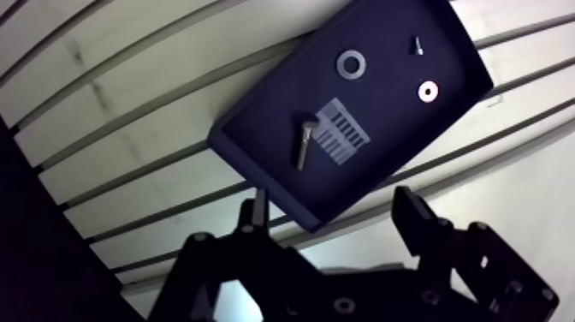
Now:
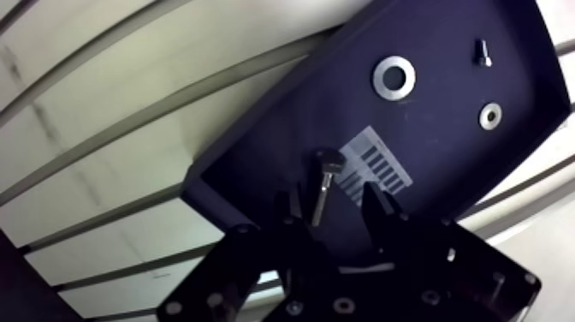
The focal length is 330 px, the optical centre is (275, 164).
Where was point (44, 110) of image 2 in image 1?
[101, 88]
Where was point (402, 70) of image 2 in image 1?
[357, 59]
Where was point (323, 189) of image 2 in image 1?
[304, 141]
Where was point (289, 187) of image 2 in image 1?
[281, 141]
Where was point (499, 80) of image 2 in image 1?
[430, 64]
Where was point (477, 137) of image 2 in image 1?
[417, 107]
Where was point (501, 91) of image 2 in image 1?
[435, 73]
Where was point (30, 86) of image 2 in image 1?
[90, 69]
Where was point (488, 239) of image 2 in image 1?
[439, 191]
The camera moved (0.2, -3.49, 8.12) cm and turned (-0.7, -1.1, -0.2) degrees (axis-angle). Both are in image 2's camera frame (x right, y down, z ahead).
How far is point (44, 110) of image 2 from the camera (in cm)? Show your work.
Same point in image 1: (101, 88)
Lens distortion: too large to triangulate
Depth ~ 16.6 cm
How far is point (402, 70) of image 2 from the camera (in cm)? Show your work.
Same point in image 1: (357, 59)
Lens distortion: too large to triangulate
Depth ~ 15.6 cm
